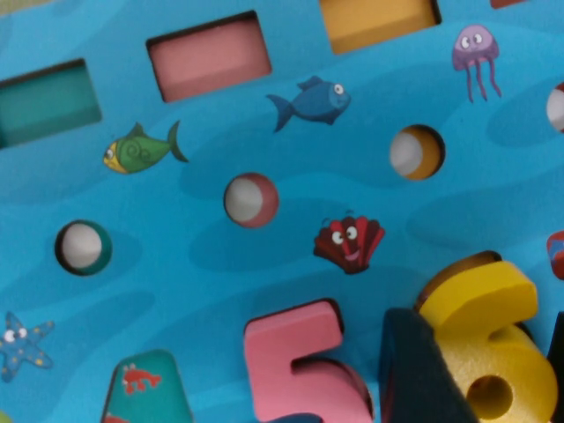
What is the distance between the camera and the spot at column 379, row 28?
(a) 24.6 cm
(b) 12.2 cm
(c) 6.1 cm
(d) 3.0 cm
(b)
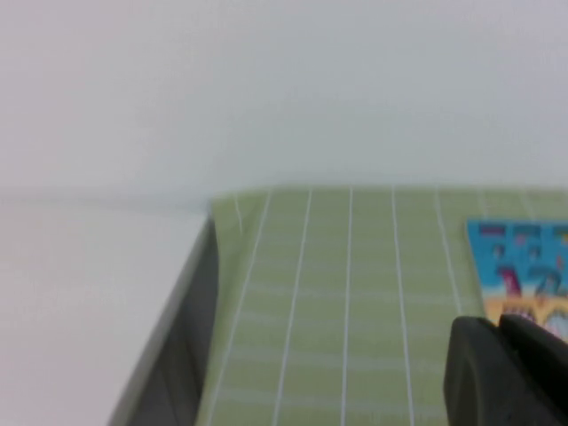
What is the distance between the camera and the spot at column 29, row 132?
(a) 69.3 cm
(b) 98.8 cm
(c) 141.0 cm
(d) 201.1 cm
(a)
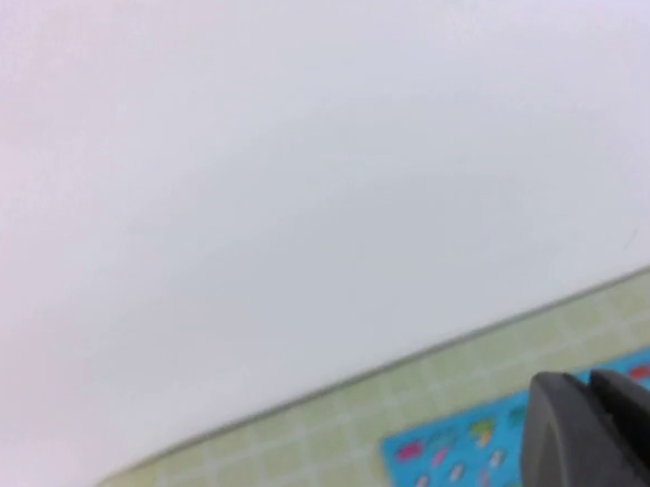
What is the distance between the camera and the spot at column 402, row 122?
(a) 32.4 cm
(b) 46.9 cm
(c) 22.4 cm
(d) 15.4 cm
(b)
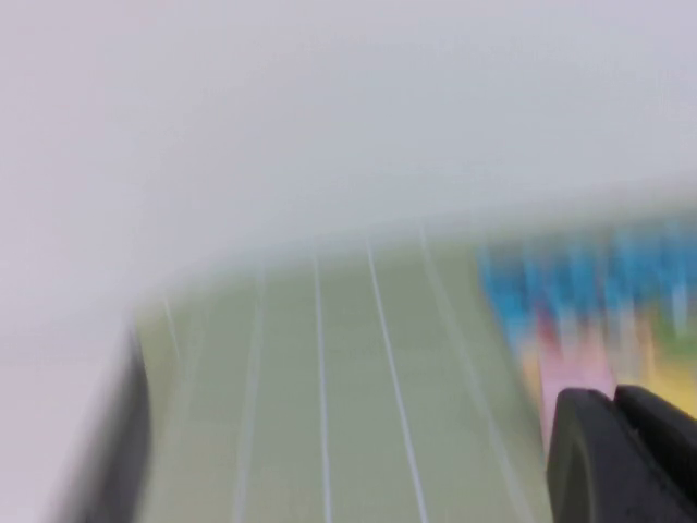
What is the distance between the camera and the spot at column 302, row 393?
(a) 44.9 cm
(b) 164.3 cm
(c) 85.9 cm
(a)
